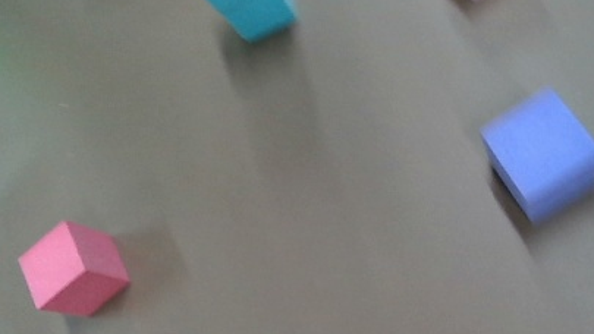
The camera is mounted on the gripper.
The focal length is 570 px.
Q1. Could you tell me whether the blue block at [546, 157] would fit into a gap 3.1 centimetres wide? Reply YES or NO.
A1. NO

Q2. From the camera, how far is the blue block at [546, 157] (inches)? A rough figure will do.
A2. 16 inches

